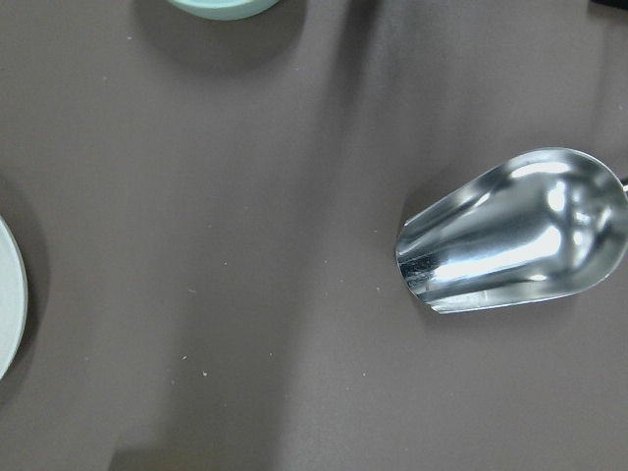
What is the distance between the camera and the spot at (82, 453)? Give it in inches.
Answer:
13.1 inches
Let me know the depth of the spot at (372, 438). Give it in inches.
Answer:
12.8 inches
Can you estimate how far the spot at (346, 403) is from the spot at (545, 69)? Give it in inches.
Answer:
11.1 inches
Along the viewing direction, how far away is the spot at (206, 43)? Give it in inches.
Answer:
13.4 inches
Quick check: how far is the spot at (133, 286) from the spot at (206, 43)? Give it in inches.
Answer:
7.5 inches
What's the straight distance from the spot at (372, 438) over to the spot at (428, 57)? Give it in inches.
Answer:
11.0 inches
